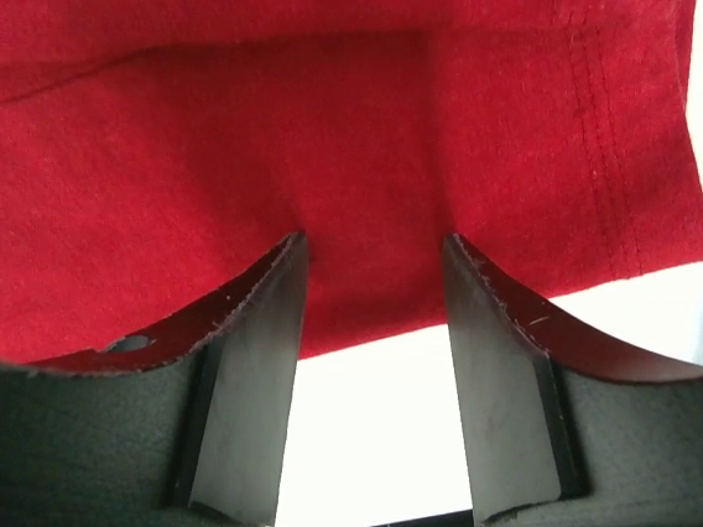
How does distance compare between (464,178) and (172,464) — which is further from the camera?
(464,178)

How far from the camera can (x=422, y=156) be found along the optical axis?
0.466ft

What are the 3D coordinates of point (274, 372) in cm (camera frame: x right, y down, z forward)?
(-1.9, 2.7, 11.8)

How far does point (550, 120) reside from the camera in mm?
136

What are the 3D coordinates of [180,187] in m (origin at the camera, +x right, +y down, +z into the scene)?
(-0.051, -0.023, 0.146)

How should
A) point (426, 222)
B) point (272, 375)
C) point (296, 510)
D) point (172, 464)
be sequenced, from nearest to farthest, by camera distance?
point (172, 464), point (272, 375), point (426, 222), point (296, 510)

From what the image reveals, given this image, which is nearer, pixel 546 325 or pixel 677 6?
pixel 546 325

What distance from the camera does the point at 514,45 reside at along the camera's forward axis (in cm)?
12.9

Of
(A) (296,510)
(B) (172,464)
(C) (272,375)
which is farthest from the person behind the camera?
(A) (296,510)

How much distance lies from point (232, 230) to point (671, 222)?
141mm

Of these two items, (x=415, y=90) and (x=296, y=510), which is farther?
(x=296, y=510)

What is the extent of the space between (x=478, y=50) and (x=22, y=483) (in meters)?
0.133

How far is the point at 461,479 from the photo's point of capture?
0.676 feet

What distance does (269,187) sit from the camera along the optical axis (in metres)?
0.146

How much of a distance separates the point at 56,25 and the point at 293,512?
199 millimetres

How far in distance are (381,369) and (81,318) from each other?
0.106 meters

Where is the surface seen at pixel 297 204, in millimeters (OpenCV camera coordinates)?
(-16, -18, 149)

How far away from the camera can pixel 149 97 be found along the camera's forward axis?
13.4cm

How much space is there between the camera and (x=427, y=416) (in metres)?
0.191

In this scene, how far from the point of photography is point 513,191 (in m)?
0.146

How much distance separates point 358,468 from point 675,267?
146mm

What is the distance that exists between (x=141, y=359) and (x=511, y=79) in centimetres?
11.8

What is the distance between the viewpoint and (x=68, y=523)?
5.1 centimetres
